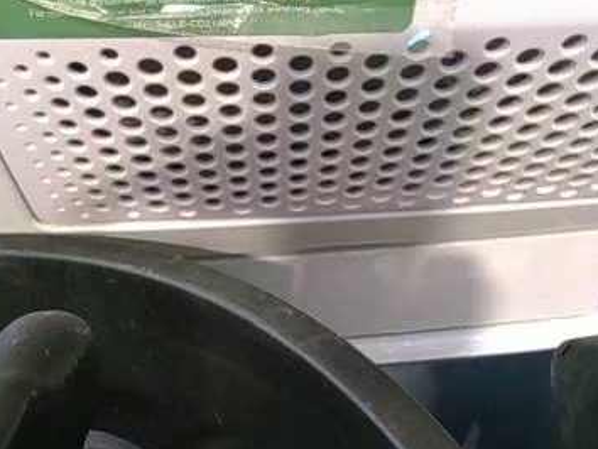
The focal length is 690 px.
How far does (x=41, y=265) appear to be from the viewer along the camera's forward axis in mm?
186

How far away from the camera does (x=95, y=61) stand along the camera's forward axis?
139 mm

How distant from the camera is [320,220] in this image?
195mm

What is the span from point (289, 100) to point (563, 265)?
12.9 cm

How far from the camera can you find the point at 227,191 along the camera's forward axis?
17.9 centimetres

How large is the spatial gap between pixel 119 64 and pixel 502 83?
80mm

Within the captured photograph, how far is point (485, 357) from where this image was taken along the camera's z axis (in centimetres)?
25.6

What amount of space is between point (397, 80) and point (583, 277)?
128 millimetres

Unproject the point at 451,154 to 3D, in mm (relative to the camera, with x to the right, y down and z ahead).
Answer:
(38, -17, 174)

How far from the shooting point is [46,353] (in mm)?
79

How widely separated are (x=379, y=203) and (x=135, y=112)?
7.2cm

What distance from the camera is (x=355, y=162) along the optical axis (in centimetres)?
17.5

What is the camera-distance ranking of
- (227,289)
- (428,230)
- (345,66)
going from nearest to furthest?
(345,66)
(227,289)
(428,230)

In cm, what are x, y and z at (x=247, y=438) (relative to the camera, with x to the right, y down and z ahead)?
(-1.3, 5.7, 17.9)

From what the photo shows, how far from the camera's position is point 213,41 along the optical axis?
134 millimetres

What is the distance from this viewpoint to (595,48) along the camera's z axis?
0.477ft

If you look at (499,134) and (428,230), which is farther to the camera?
(428,230)

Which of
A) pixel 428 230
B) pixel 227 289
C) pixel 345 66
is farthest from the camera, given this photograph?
pixel 428 230

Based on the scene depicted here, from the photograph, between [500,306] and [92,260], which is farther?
[500,306]

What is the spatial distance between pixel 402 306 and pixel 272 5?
0.452 ft

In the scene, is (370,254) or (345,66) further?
(370,254)

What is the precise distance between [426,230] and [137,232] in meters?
0.09

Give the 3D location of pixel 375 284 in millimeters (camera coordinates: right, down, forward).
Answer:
(26, 20, 231)
